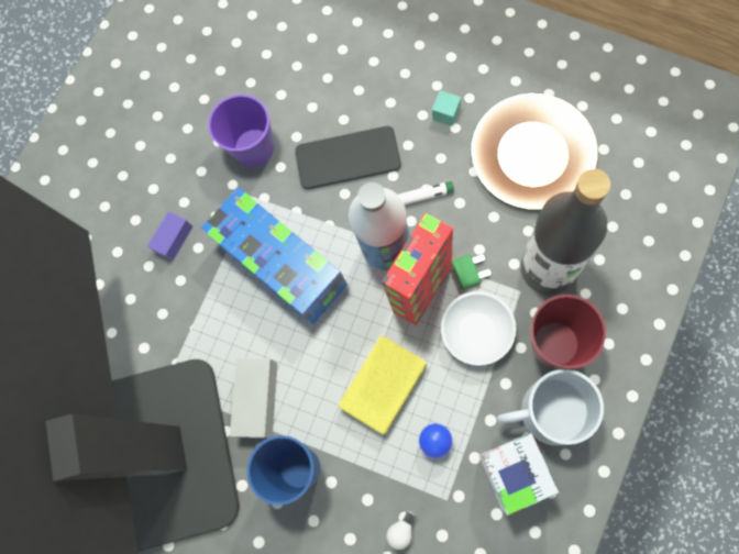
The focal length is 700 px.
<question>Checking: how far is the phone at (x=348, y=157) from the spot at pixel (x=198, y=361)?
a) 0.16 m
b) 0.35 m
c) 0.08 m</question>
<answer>b)</answer>
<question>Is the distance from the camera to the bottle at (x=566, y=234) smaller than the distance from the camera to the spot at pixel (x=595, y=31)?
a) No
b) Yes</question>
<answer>b)</answer>
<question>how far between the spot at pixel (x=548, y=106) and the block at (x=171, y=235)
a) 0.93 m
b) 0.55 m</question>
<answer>b)</answer>
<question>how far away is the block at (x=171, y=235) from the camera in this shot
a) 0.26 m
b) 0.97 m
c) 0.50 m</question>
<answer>b)</answer>
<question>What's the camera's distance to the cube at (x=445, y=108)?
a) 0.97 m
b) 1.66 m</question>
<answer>a)</answer>
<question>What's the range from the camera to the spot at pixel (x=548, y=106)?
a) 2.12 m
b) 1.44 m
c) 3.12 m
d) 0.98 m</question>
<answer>d)</answer>
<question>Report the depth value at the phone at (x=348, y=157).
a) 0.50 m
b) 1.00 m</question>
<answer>b)</answer>
